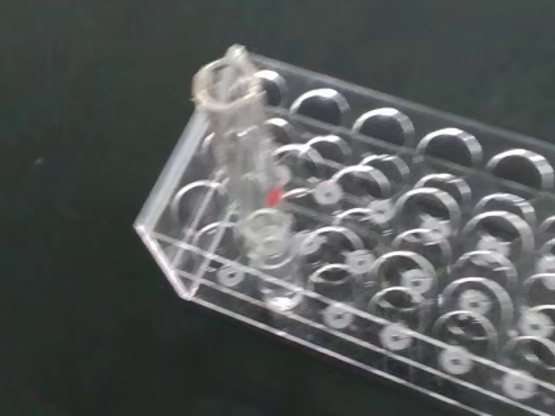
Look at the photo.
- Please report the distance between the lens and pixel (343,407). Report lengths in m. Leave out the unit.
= 0.310
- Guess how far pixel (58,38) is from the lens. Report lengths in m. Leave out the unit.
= 0.404
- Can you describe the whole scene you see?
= A transparent rack with rows of round holes sits at an angle on a dark surface and runs off the right side of the view. One clear tube stands in the rack near its left end, with a small red mark visible near it. The other holes in view look empty.
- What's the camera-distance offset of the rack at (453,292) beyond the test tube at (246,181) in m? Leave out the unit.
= 0.088
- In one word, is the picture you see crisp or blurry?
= Blurry
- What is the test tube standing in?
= A clear plastic rack
